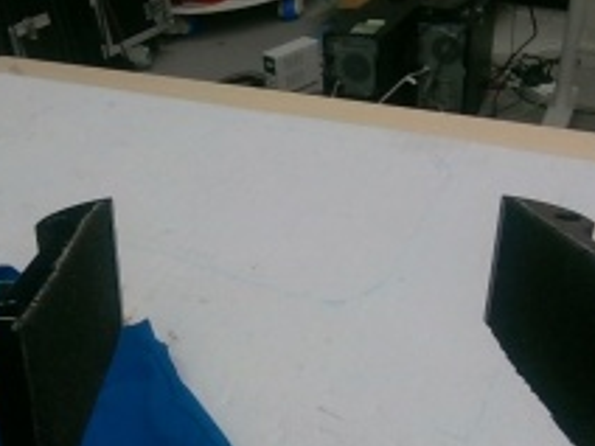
the surface at (397, 51) range from camera: 1.74 m
nearer the camera, the surface at (343, 91) or the worktop at pixel (436, 122): the worktop at pixel (436, 122)
camera-to-surface at (557, 4) distance: 2.42 m
depth of the surface at (54, 427): 0.07 m
